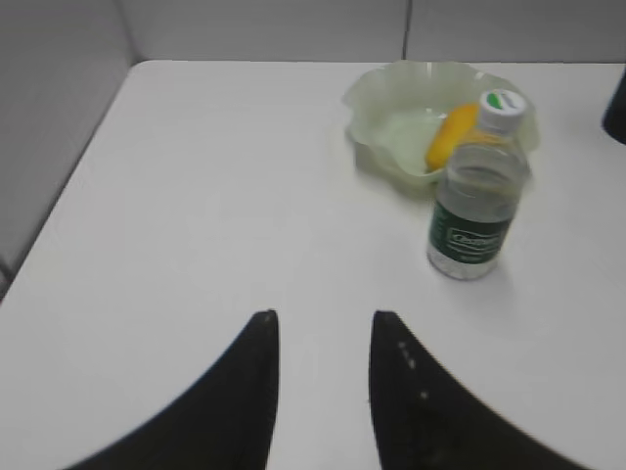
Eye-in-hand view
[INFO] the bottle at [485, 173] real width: 0.059 m.
